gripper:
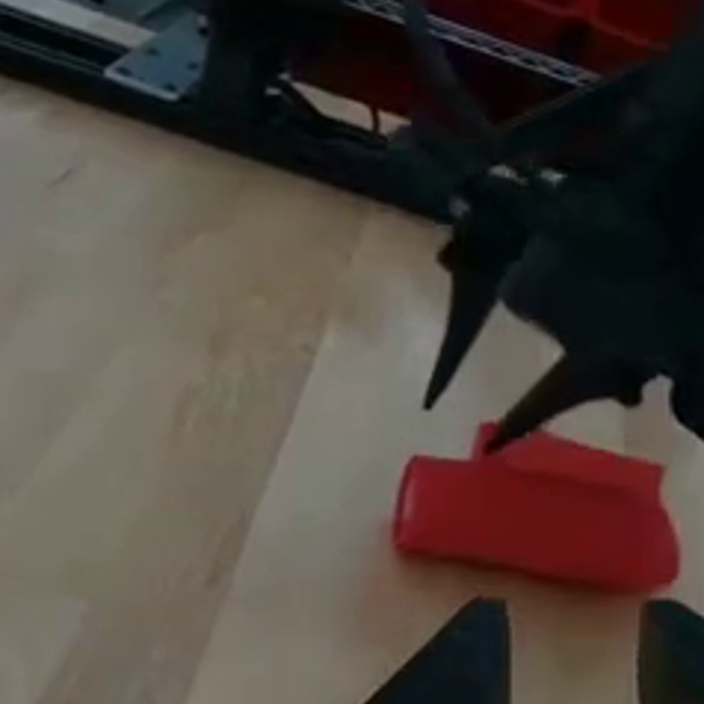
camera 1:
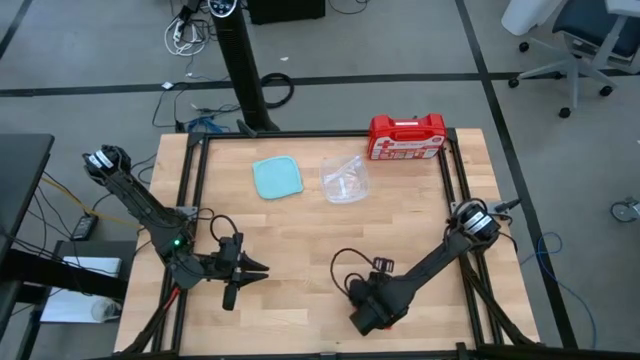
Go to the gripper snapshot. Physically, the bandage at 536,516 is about 12.7 cm in length.
